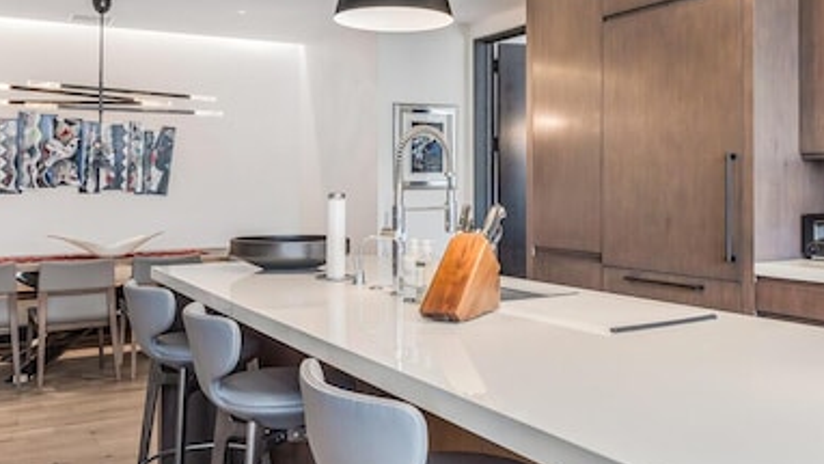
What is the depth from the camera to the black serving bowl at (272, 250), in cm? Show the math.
Edges: (229, 252), (326, 252)
Actual size across the view ≈ 37.2 cm
Size in the image = 326 - 229 = 97 px
Focal length ≈ 830 px
Distance = focal length * actual size / size in the image = 830 * 37.2 / 97 = 318.3 cm
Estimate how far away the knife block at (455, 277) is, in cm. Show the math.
Edges: (460, 232), (460, 322)
Actual size across the view ≈ 22.2 cm
Size in the image = 322 - 232 = 90 px
Distance = focal length * actual size / size in the image = 830 * 22.2 / 90 = 204.7 cm
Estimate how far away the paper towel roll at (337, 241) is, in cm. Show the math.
Edges: (338, 191), (334, 280)
Actual size across the view ≈ 30.9 cm
Size in the image = sqrt((338 - 334)^2 + (280 - 191)^2) = 89 px
Distance = focal length * actual size / size in the image = 830 * 30.9 / 89 = 288.2 cm
